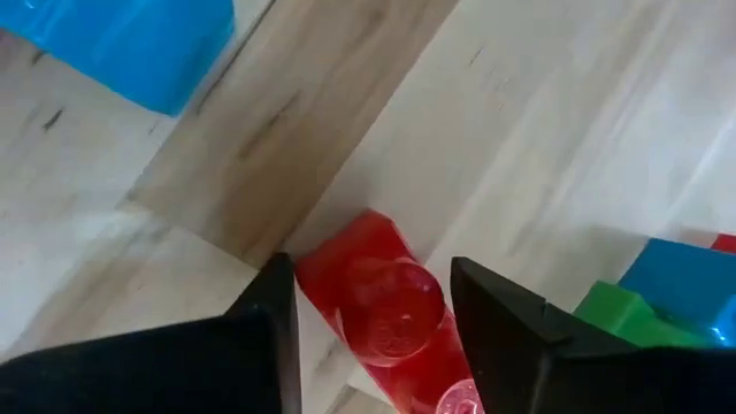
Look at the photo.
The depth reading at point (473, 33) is twelve centimetres.
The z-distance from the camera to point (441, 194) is thirteen centimetres.
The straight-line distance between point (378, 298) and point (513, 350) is three centimetres.
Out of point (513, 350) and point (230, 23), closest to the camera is point (513, 350).
